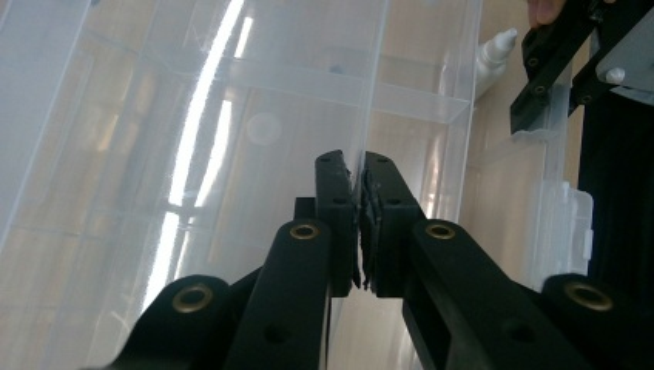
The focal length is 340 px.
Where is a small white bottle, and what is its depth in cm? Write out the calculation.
Position in the image: (494, 51)
Edge pixels: (476, 56), (505, 67)
Size in the image = √((505 - 476)² + (67 - 56)²) = 31 px
Physical size ≈ 2.3 cm
Distance = focal length × physical size / size in the image = 340 × 2.3 / 31 = 25.2 cm
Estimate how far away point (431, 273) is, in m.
0.066
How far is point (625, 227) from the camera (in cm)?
29.6
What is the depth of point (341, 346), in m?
0.281
